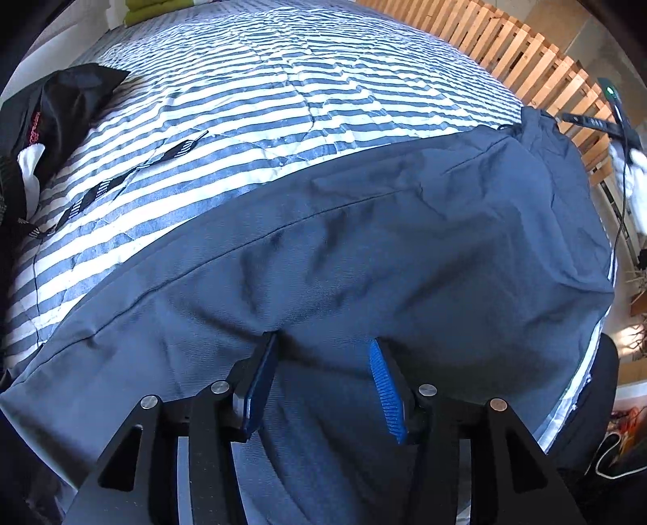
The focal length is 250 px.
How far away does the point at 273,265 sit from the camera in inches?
4.46

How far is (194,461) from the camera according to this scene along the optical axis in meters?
0.040

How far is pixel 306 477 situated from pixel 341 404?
4.0 centimetres

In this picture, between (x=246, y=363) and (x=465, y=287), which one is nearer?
(x=246, y=363)

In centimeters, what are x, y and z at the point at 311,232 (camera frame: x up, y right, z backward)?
(2.0, -0.6, -12.0)

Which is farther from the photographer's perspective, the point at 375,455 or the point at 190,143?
the point at 190,143

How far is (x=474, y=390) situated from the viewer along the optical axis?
11.2 cm

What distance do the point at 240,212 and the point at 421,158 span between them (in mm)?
130

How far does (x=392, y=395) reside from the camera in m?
0.074

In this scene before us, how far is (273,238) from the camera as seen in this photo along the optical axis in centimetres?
11.6

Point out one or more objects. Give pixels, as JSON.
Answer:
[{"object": "striped bed", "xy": [282, 101]}]

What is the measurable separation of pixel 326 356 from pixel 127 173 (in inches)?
6.92

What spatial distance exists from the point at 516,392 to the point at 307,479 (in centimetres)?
13.9

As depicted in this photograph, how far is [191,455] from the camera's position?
0.042m

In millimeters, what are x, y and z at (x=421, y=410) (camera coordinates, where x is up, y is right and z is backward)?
(-43, 30, -65)

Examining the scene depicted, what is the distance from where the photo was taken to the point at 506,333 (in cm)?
12.6

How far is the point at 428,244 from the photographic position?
5.24 inches

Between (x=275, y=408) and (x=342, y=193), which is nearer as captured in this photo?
(x=275, y=408)
